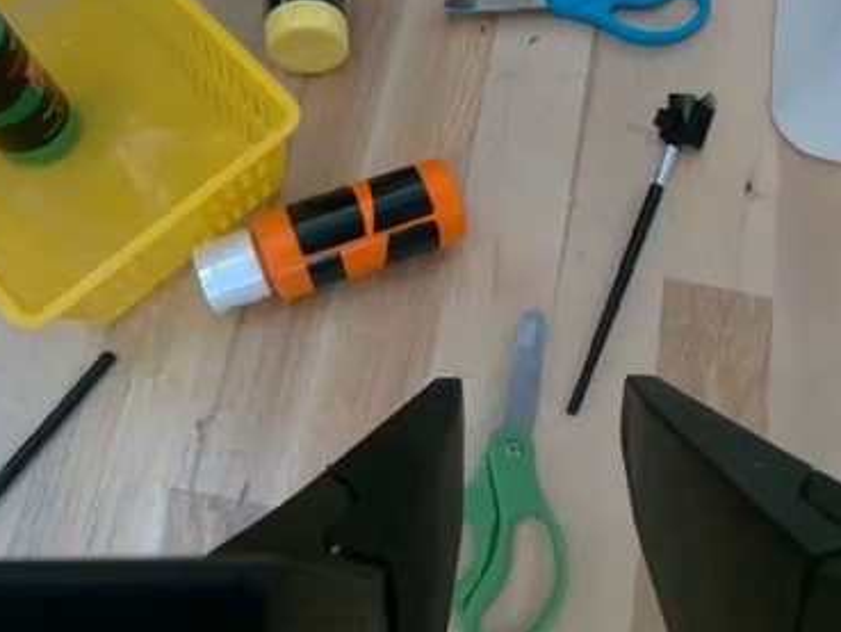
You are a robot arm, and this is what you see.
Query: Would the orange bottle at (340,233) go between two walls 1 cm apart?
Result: nope
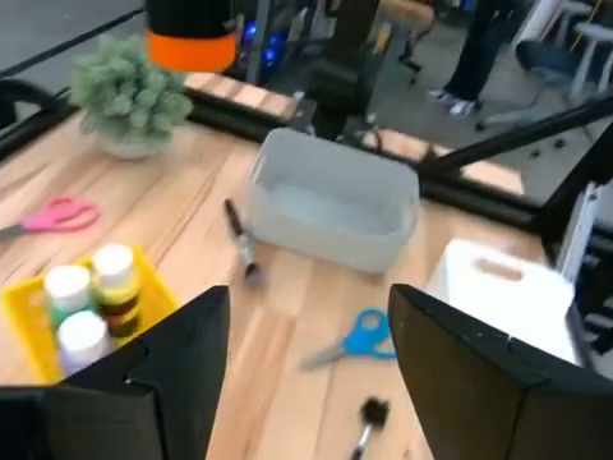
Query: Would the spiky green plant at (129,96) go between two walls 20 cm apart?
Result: yep
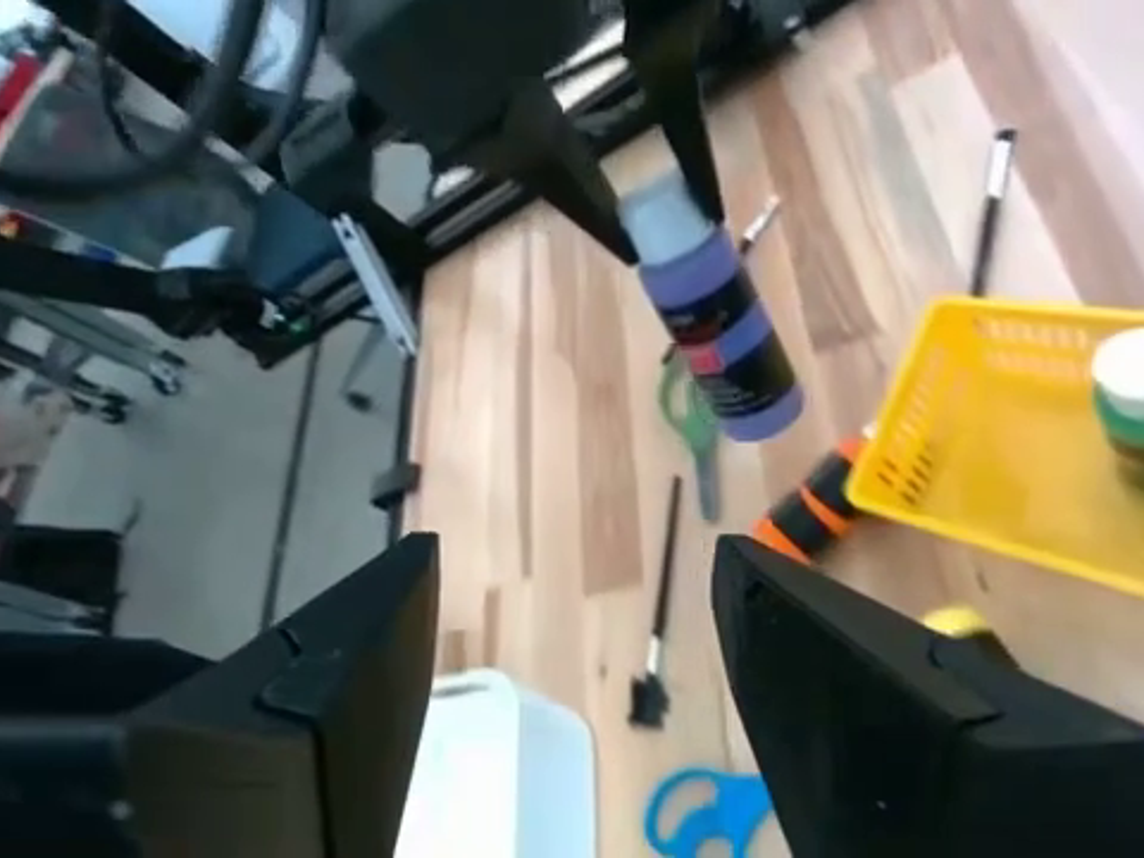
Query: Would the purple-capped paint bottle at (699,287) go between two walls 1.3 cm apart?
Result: nope
